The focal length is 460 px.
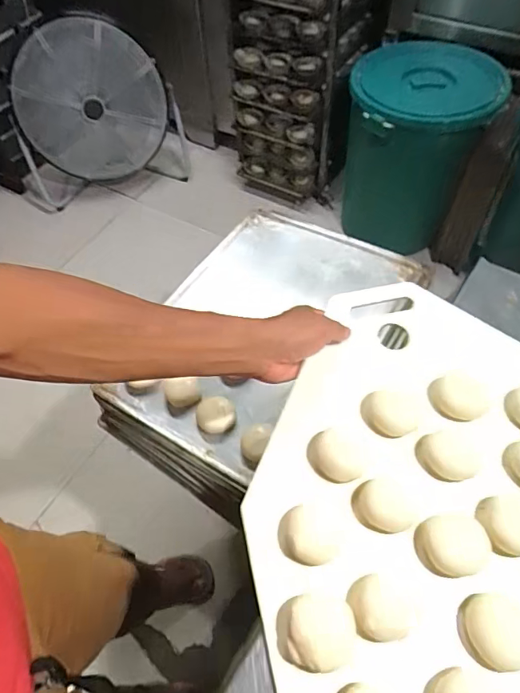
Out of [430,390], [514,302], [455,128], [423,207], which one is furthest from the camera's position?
[423,207]

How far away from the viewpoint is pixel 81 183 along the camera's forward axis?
187.3cm

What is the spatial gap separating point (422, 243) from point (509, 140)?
1.344ft

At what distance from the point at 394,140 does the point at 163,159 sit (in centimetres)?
103.0

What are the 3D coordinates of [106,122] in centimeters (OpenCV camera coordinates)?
(-57.4, -83.7, 172.1)

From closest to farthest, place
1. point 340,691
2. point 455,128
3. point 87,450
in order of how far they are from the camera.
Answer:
point 340,691 < point 87,450 < point 455,128

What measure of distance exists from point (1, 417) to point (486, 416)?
3.691 feet

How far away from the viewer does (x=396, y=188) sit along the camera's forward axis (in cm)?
157.4

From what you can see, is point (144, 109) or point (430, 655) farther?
point (144, 109)

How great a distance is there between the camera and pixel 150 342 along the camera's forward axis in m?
0.367

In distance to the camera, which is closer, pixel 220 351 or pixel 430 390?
pixel 220 351

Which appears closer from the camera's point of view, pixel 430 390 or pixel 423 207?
pixel 430 390

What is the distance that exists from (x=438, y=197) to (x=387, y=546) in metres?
1.397

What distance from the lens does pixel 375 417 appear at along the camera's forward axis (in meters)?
0.447

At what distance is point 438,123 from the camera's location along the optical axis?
132.7 cm

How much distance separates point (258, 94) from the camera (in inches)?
65.20

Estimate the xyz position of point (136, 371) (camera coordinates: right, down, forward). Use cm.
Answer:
(-10.1, 2.1, 37.4)

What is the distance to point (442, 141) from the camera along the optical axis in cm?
136.5

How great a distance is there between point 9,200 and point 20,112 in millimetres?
435

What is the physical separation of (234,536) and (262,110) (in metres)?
1.436

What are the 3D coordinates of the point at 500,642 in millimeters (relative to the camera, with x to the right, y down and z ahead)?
(175, 216, 333)

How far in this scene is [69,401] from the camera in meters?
1.183

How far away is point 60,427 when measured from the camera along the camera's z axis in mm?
1174
